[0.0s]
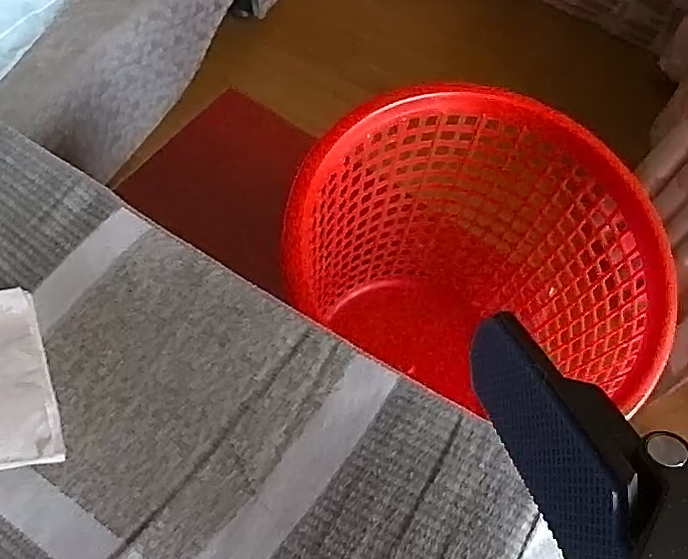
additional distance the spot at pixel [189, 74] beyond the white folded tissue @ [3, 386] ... 0.760 m.
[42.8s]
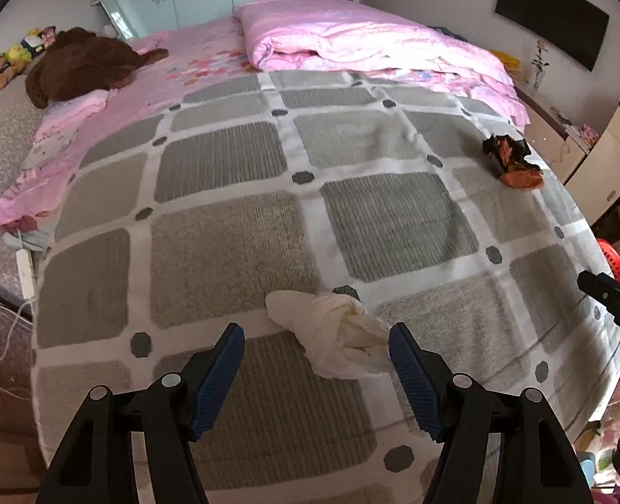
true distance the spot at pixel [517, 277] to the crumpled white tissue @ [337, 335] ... 0.157 m.
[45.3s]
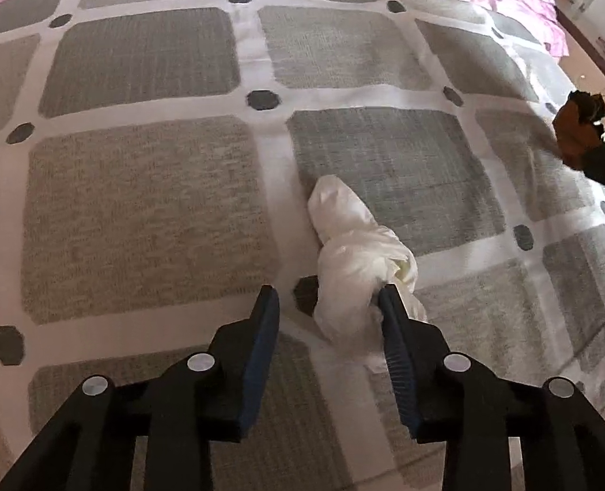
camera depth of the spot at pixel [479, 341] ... 0.144 m.
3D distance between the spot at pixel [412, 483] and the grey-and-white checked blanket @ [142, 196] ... 0.160 m.
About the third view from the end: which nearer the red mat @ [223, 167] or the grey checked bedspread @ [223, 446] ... The grey checked bedspread.
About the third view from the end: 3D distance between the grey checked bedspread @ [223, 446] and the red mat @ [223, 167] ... 0.360 m.
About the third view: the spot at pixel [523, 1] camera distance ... 0.675 m.
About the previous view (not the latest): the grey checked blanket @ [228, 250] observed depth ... 0.166 m.
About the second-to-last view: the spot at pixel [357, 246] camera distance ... 0.170 m.
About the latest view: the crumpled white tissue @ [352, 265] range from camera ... 0.119 m.
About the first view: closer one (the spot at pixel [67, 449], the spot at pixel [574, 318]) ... The spot at pixel [67, 449].
